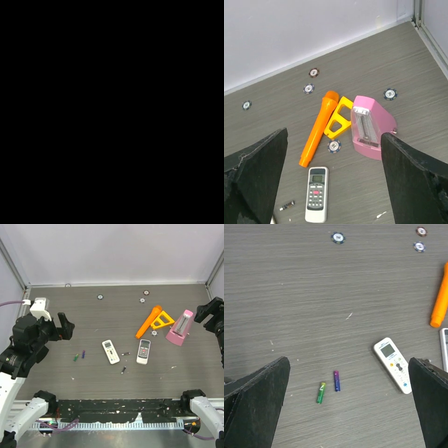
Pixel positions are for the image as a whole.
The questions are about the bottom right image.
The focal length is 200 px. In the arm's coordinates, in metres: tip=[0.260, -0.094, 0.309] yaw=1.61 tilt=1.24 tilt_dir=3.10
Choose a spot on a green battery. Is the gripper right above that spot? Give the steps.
Green battery: pixel (320, 392)
Going straight down, the gripper lands at: (321, 393)
Gap right in the picture ≈ -0.001 m
Gap up in the picture ≈ 0.002 m
Picture right, in the arm's axes = (cos(yaw), sin(yaw)) = (cos(1.61), sin(1.61)) = (-0.039, 0.999)
Picture up, in the arm's axes = (-sin(yaw), cos(yaw)) = (-0.999, -0.039)
Move = gap right × picture right + gap up × picture up = -0.001 × (-0.039, 0.999) + 0.002 × (-0.999, -0.039) = (-0.002, -0.001) m
Target = tip + move = (0.260, -0.094) + (-0.002, -0.001) = (0.258, -0.095) m
Distance to move = √((-0.002)² + (-0.001)²) = 0.002 m
Lined up (within 0.02 m)? 0.002 < 0.02, so yes
